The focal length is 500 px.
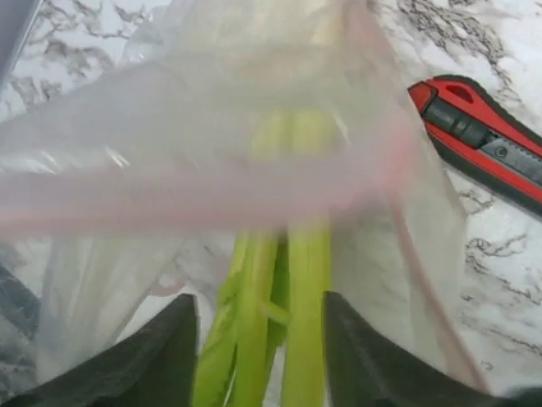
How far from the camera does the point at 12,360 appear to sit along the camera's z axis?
388 mm

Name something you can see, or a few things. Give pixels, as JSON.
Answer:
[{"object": "green-white leek", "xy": [294, 314]}]

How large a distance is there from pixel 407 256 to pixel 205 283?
133mm

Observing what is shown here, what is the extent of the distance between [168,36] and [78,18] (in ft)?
0.336

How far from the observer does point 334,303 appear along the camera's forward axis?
0.422 feet

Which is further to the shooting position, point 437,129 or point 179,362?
point 437,129

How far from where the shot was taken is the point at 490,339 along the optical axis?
0.253 metres

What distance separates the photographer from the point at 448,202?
27.2cm

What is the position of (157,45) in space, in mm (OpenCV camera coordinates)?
(-82, -114, 373)

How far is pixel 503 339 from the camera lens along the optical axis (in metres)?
0.251

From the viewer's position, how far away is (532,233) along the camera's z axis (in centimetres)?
25.3

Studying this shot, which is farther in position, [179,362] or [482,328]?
[482,328]

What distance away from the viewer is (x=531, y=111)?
10.32 inches

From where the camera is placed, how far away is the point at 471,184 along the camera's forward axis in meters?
0.269

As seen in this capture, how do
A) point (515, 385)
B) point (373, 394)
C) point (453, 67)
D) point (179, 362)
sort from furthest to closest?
1. point (453, 67)
2. point (515, 385)
3. point (179, 362)
4. point (373, 394)

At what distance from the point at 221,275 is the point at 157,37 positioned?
0.597 ft

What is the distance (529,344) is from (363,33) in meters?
0.191

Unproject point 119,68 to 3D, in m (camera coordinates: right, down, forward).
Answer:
(-0.115, -0.102, 0.390)
